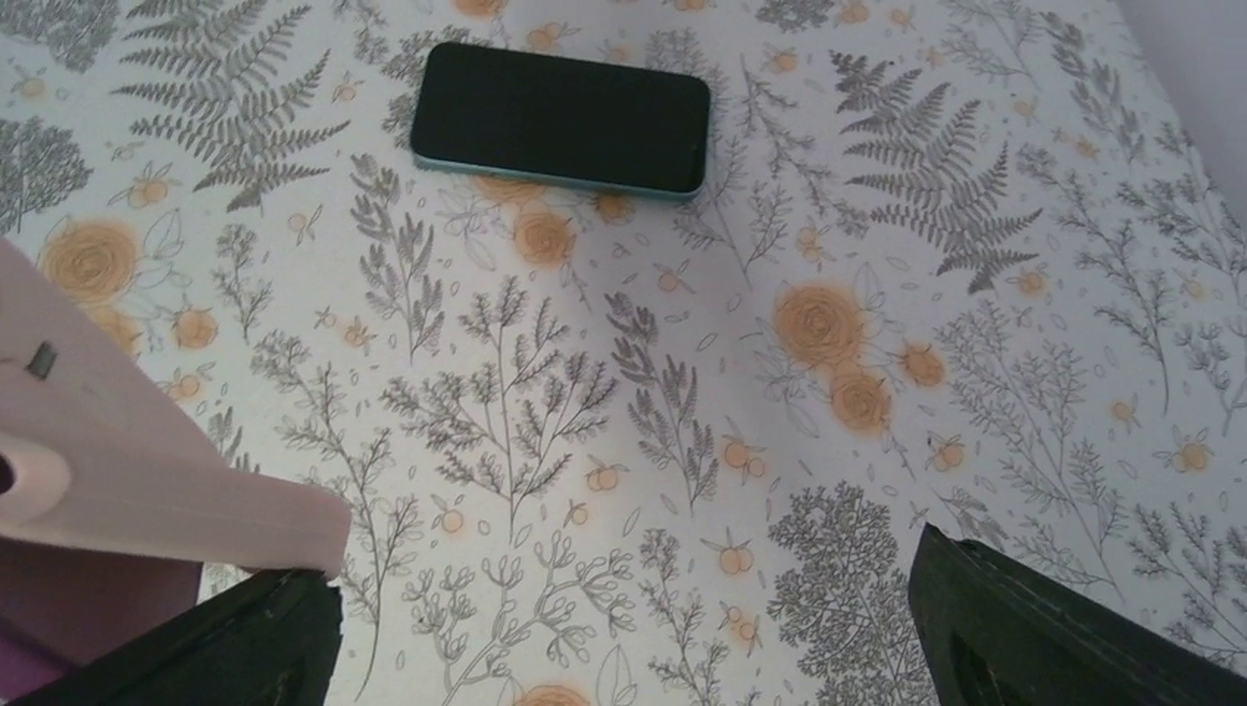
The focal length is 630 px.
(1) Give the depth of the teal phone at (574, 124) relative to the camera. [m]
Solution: 0.316m
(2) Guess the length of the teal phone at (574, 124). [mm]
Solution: 145mm
